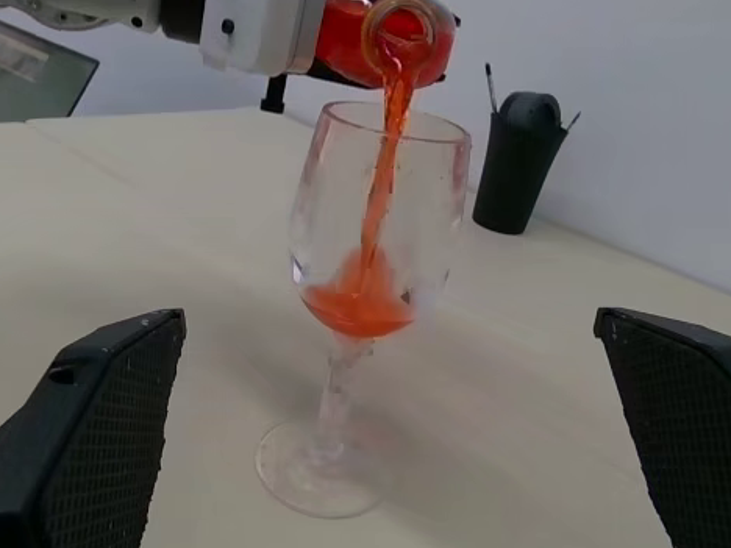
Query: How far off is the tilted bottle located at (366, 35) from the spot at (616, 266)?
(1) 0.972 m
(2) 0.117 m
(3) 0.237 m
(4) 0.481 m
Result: (4)
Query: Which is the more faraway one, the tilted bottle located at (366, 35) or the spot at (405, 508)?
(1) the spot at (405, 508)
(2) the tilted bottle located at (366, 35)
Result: (1)
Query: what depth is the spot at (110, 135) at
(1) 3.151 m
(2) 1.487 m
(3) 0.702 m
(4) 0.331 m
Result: (3)
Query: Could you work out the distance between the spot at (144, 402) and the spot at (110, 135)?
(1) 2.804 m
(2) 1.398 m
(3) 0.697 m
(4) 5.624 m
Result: (3)
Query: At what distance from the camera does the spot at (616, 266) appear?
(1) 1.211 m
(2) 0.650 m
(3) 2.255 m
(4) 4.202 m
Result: (2)
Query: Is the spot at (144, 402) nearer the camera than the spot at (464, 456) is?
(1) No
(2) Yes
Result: (2)
